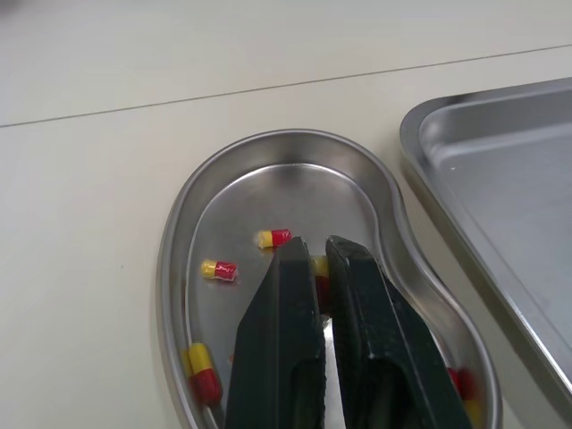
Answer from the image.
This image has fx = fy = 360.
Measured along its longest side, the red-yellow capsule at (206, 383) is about 0.023 meters.
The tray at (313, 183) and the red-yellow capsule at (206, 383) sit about 0.113 meters from each other.
